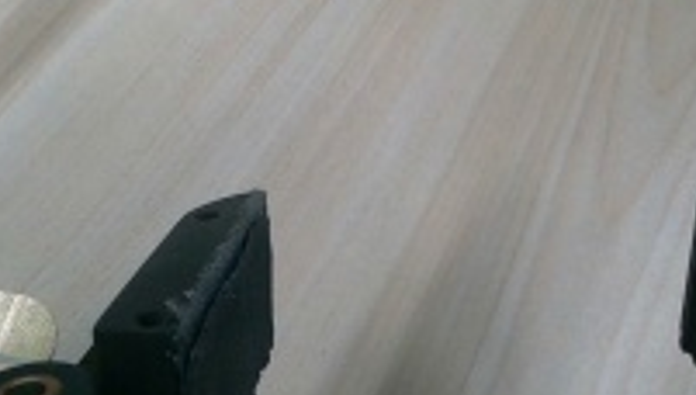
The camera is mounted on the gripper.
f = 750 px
the point at (327, 310) range from camera: 5.7 inches.
range to the point at (600, 292): 6.0 inches.
the point at (164, 337)-to-point at (386, 278) depth gap: 3.2 inches.
camera range to the point at (500, 19): 7.1 inches.
shallower of the point at (226, 126) and the point at (611, 19): The point at (226, 126).
